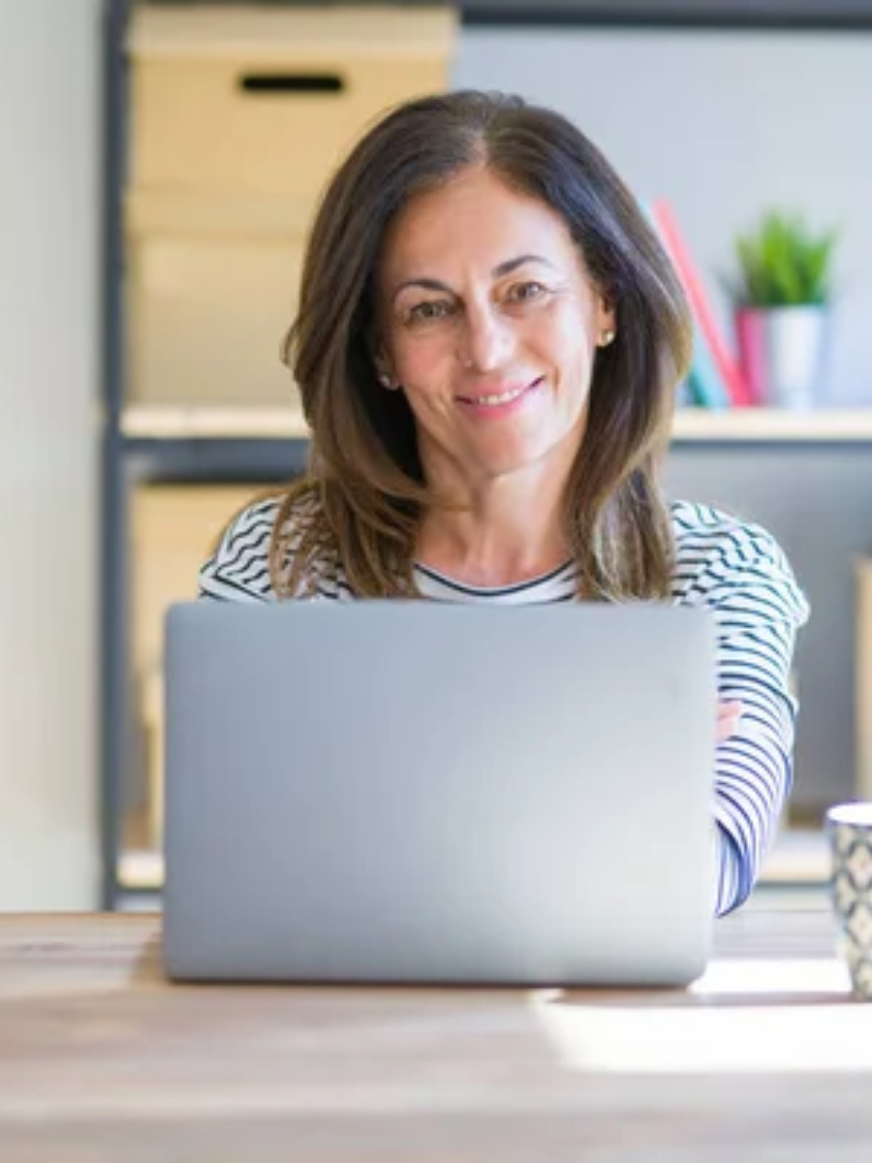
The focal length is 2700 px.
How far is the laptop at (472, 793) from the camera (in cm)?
148.5
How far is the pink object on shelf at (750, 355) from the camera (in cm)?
316.4
